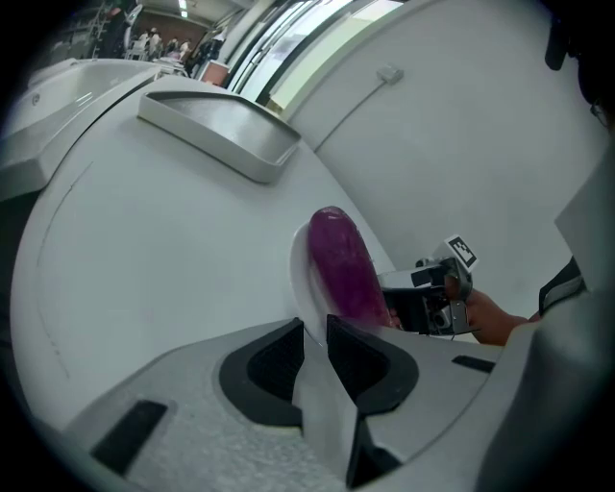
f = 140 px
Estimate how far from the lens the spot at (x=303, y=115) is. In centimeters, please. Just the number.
64.4
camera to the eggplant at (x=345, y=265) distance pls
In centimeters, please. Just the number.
12.1
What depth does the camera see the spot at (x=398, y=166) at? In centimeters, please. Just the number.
49.2
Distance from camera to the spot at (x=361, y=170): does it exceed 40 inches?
No.
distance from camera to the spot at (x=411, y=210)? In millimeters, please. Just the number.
503
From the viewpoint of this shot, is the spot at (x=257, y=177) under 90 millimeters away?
No.
